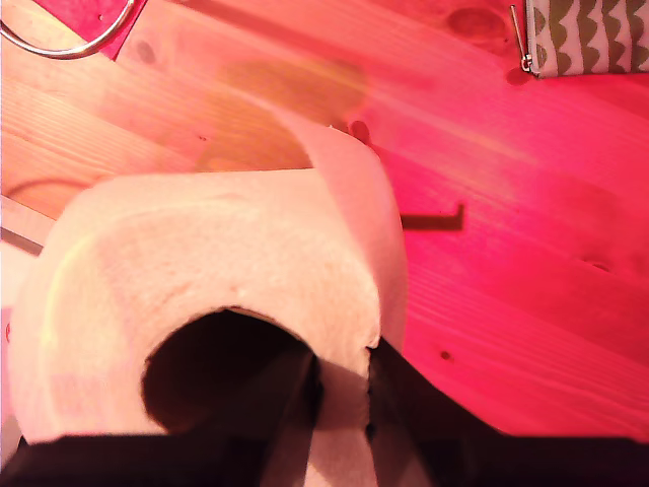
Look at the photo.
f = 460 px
(1) what's the real distance the paper towel roll at pixel (203, 274) to the patterned pouch at pixel (593, 37)
Measure in centimeters. Number only.
Solution: 26.4
(2) In this picture, how far from the camera is the patterned pouch at pixel (593, 37), in centimeters? Number only.
Solution: 25.8
(3) Order the paper towel roll at pixel (203, 274) and point (96, 50) by distance to the camera: which is closest?
Solution: paper towel roll at pixel (203, 274)
(4) how far away is point (209, 432) from the camera in this shot
Measure in centimeters. Number only.
Solution: 7.7
(5) Can you tell how far point (163, 240) is from the camera, in centimeters? Number only.
Solution: 10.3
(6) What depth does the camera see point (8, 200) at, in centimeters? Number only.
Solution: 35.4
(7) Is it point (170, 199) or point (2, 138) that's closer to the camera?
Solution: point (170, 199)
